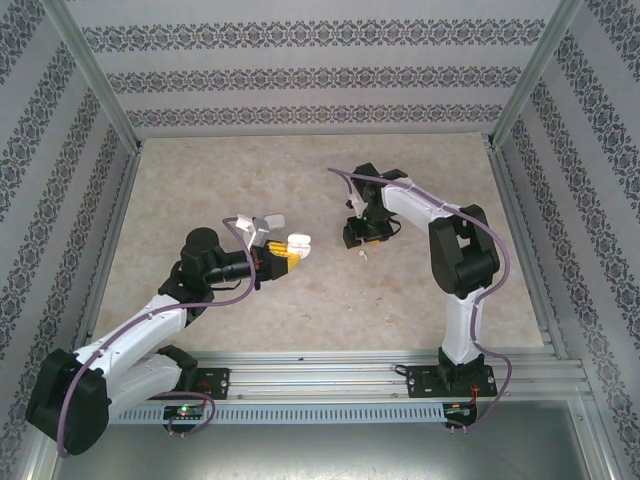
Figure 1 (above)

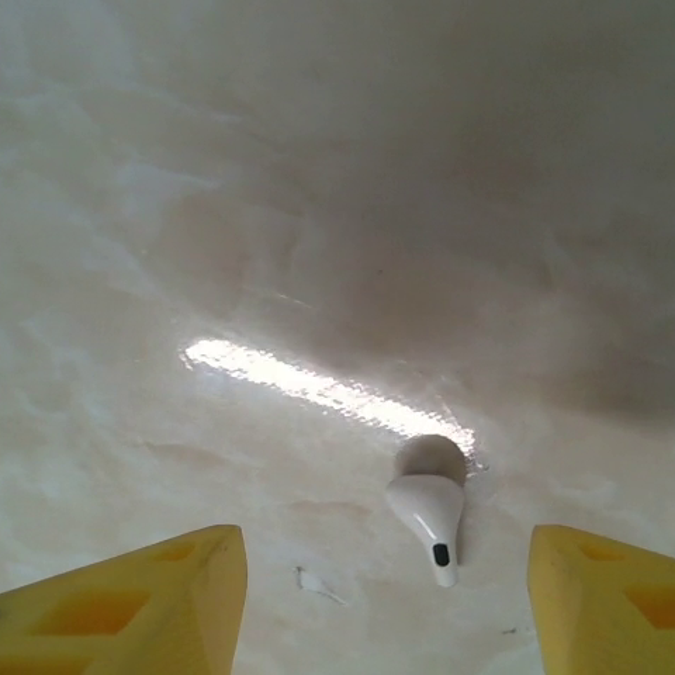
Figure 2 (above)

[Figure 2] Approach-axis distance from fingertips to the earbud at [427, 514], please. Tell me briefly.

Roughly 1.9 centimetres.

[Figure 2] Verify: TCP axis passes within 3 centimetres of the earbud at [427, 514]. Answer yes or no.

yes

